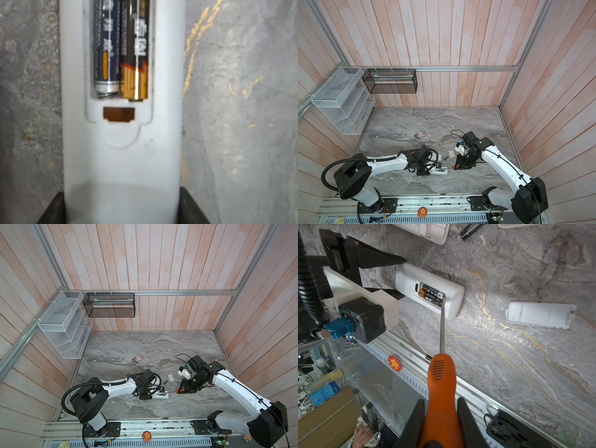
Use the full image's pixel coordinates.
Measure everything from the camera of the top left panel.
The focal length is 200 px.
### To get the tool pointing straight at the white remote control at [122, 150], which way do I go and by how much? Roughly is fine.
You'd go 2 mm right and 33 mm up.

